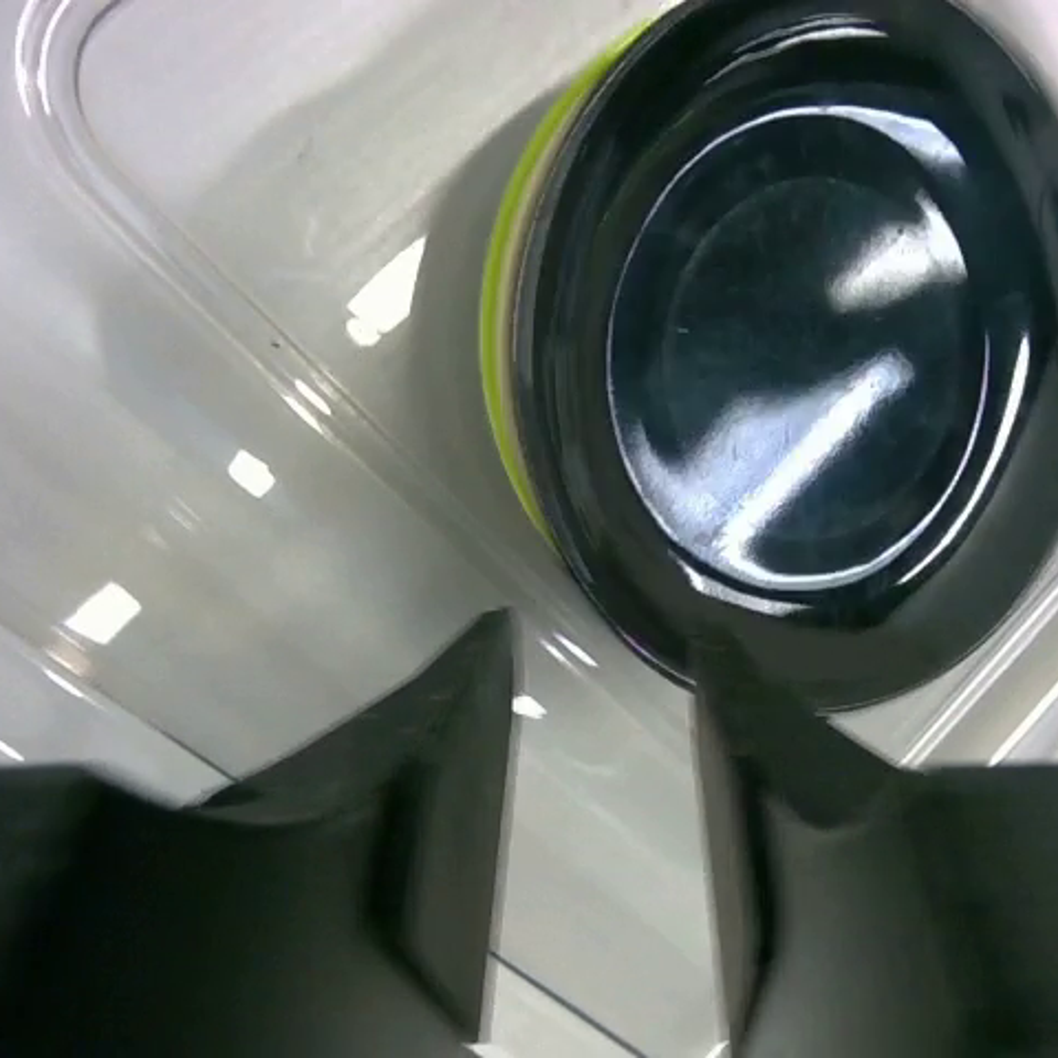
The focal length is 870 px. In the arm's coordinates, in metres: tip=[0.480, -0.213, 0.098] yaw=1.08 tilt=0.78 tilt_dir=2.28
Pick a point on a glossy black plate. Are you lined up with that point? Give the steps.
Glossy black plate: at (810, 314)
Spot straight below the gripper: (516, 555)
Gap right in the image ≈ 0.057 m
Gap up in the image ≈ 0.059 m
Image right, in the arm's axes = (cos(yaw), sin(yaw)) = (cos(1.08), sin(1.08)) = (0.471, 0.882)
Image up, in the arm's axes = (-sin(yaw), cos(yaw)) = (-0.882, 0.471)
Move = gap right × image right + gap up × image up = 0.057 × (0.471, 0.882) + 0.059 × (-0.882, 0.471) = (-0.025, 0.078) m
Target = tip + move = (0.480, -0.213) + (-0.025, 0.078) = (0.455, -0.135) m
Length of the move = √((-0.025)² + 0.078²) = 0.082 m
Lined up (within 0.02 m)? 0.082 ≥ 0.02, so no
